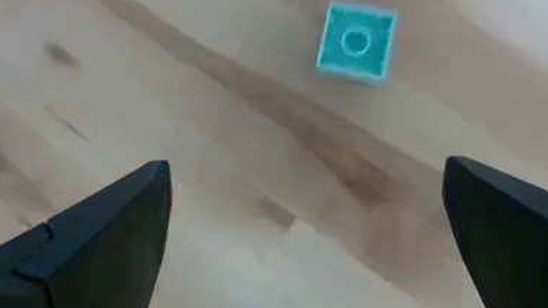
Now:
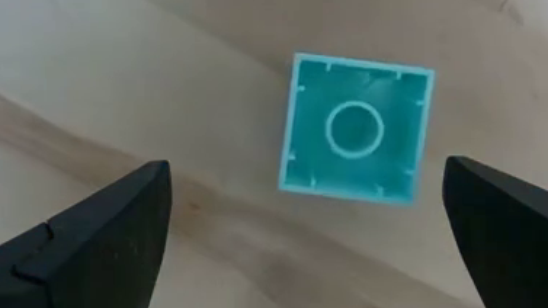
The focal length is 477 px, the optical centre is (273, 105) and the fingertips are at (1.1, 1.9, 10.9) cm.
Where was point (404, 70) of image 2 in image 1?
[381, 15]
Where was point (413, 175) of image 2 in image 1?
[384, 65]
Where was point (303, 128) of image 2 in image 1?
[330, 40]
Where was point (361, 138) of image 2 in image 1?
[359, 46]
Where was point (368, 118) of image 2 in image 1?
[363, 37]
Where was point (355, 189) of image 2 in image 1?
[356, 70]
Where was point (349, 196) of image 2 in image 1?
[352, 72]
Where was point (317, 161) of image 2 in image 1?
[337, 56]
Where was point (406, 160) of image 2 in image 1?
[381, 58]
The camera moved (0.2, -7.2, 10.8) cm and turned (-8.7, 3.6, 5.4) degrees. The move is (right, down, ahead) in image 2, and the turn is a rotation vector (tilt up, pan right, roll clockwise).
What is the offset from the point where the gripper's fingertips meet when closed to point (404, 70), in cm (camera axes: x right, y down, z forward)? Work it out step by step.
In image 1: (381, 15)
Lens distortion: small
Without the rotation = (381, 15) rotated by (8.7, -3.6, -5.4) degrees = (341, -70)
Shift in y = -70 − 70 = -140 px
Pixels from centre = -70 − 105 = -175 px
Depth = (focal length × move down − pixels from centre × move ahead) / shift = (477 × (-7.2) − (-175) × 10.8) / (-140) = (-3434.4 − (-1890)) / (-140) = -1544.4 / (-140) = 11.0 cm
Right of the camera = (x − centre x) × depth / focal length = (404 − 273) × 11.0 / 477 = 3.0 cm
Down from the camera = (y − centre y) × depth / focal length = (70 − 105) × 11.0 / 477 = -0.8 cm
Offset = (right, down, depth) − fingertips = (3.0, -0.8, 11.0) − (1.1, 1.9, 10.9) = (1.9, -2.7, 0.1) cm
Would closing now pinch that exact spot? no
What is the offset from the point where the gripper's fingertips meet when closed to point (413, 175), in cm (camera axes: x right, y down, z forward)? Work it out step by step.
In image 1: (384, 65)
Lens distortion: small
Without the rotation = (384, 65) rotated by (8.7, -3.6, -5.4) degrees = (348, -18)
Shift in y = -18 − 175 = -193 px
Pixels from centre = -18 − 105 = -123 px
Depth = (focal length × move down − pixels from centre × move ahead) / shift = (477 × (-7.2) − (-123) × 10.8) / (-193) = (-3434.4 − (-1328.4)) / (-193) = -2106 / (-193) = 10.9 cm
Right of the camera = (x − centre x) × depth / focal length = (413 − 273) × 10.9 / 477 = 3.2 cm
Down from the camera = (y − centre y) × depth / focal length = (175 − 105) × 10.9 / 477 = 1.6 cm
Offset = (right, down, depth) − fingertips = (3.2, 1.6, 10.9) − (1.1, 1.9, 10.9) = (2.1, -0.3, 0.0) cm
Would closing now pinch that exact spot? maybe
